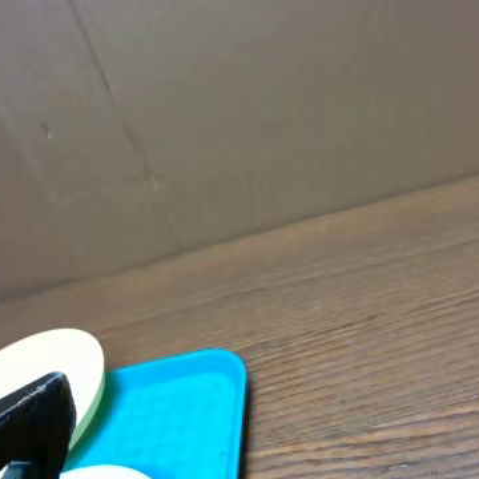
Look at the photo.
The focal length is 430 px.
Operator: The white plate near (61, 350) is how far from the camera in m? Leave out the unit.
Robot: 0.432
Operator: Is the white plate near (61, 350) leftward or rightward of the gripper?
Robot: left
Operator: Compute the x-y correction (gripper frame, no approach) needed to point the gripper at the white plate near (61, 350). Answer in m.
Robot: left 0.219; down 0.211
